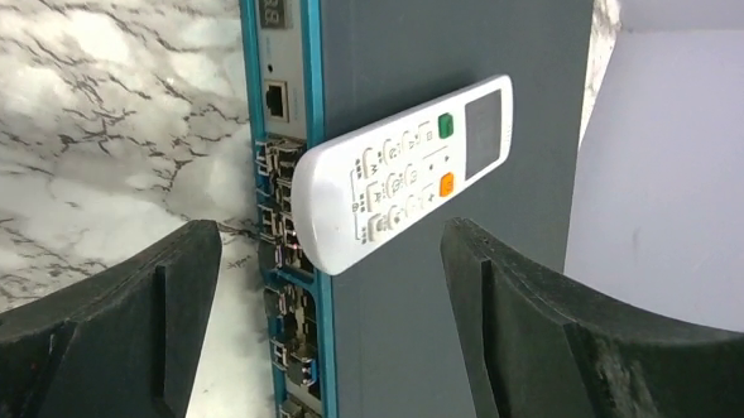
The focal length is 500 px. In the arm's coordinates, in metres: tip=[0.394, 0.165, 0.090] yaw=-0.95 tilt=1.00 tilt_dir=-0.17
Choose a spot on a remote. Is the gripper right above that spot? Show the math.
Remote: pixel (370, 181)
Spot straight below the gripper: (298, 219)
Gap right in the image ~ 0.030 m
Gap up in the image ~ 0.006 m
Image right, in the arm's axes = (cos(yaw), sin(yaw)) = (cos(-0.95), sin(-0.95)) = (0.582, -0.813)
Image up, in the arm's axes = (-sin(yaw), cos(yaw)) = (0.813, 0.582)
Move = gap right * image right + gap up * image up = 0.030 * (0.582, -0.813) + 0.006 * (0.813, 0.582) = (0.022, -0.021) m
Goal = tip + move = (0.394, 0.165) + (0.022, -0.021) = (0.416, 0.144) m
Distance to move = sqrt(0.022**2 + (-0.021)**2) = 0.030 m
Lined up (within 0.02 m)? 0.030 >= 0.02, so no
